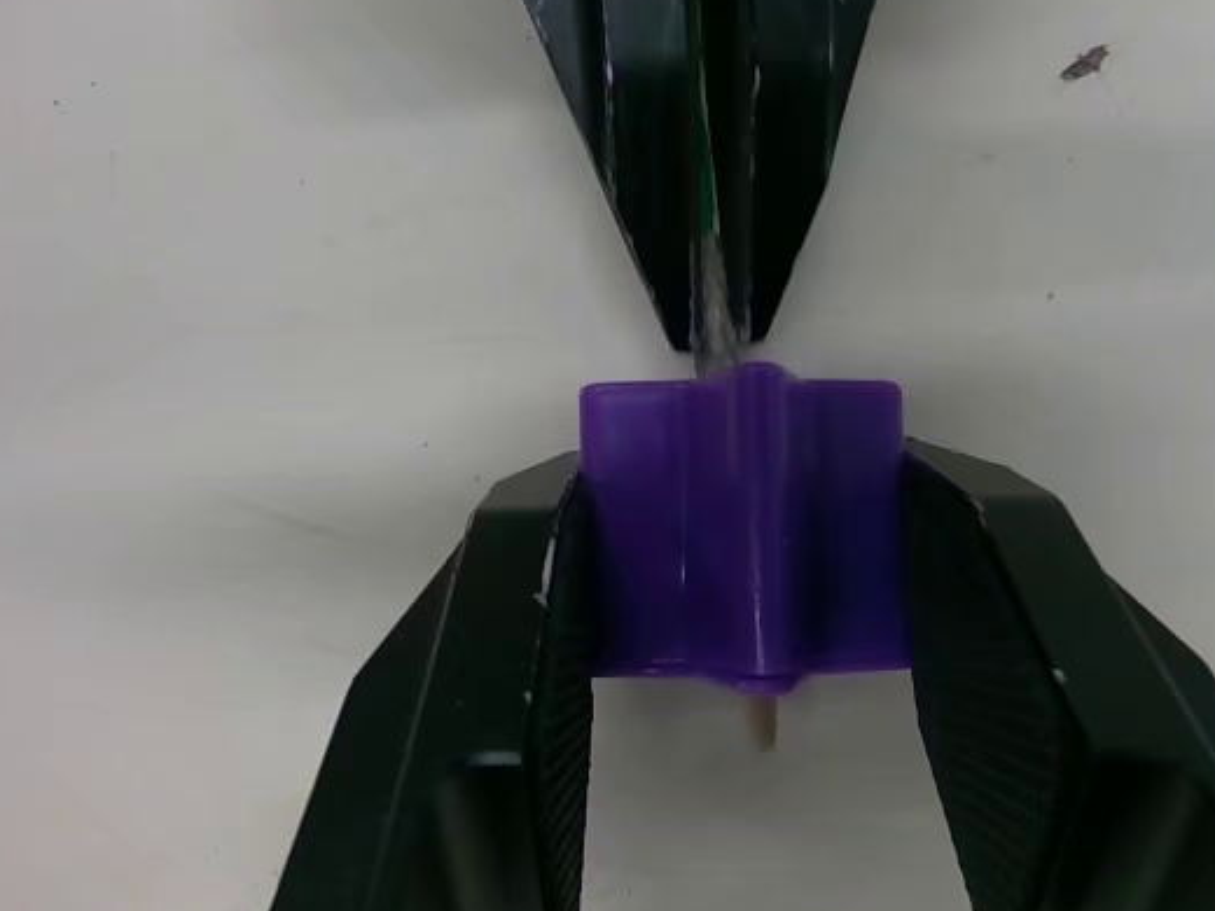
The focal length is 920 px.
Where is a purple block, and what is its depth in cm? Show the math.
Pixel: (741, 484)
Endpoints: (738, 368), (750, 690)
Size in pixels = √((750 − 738)² + (690 − 368)²) = 322 px
Real size ≈ 2.8 cm
Distance from the camera = focal length × real size / size in pixels = 920 × 2.8 / 322 = 8.0 cm
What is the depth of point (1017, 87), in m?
0.116
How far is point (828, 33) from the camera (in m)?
0.082
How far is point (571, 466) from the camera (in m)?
0.090
